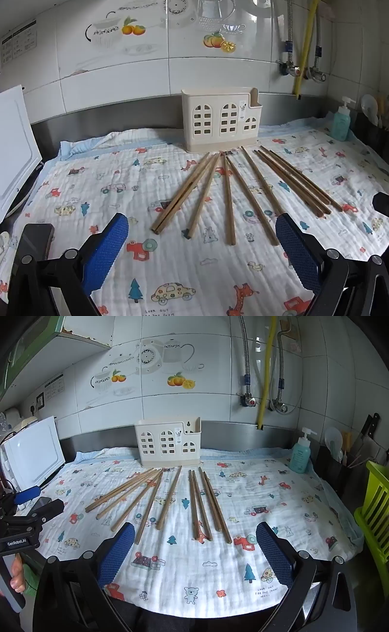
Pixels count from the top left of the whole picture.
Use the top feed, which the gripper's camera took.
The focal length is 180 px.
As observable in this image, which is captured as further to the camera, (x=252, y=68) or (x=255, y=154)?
(x=252, y=68)

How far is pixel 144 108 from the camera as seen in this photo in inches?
19.06

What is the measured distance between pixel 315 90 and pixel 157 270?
2.570ft

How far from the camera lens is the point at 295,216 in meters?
0.25

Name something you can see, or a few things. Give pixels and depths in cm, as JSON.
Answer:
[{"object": "tiled wall", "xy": [200, 60], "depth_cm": 47.1}]

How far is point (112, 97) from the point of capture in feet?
1.53

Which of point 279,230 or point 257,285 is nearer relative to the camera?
point 279,230

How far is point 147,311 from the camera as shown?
145mm

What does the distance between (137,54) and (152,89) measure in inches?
4.44

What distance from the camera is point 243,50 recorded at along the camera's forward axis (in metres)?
0.48

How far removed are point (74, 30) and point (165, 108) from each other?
1.220 ft

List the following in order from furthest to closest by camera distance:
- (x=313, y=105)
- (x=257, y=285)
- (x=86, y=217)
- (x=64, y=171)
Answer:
(x=313, y=105)
(x=64, y=171)
(x=86, y=217)
(x=257, y=285)

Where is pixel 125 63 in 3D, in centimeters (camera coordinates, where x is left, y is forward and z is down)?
(19.1, 43.0, -25.9)

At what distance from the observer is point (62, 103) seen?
0.43 m

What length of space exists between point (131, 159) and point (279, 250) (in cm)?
35.6

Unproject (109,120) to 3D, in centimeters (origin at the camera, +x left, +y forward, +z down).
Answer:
(24.1, 47.6, -10.5)

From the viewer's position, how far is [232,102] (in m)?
0.39

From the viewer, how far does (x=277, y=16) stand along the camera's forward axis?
423mm
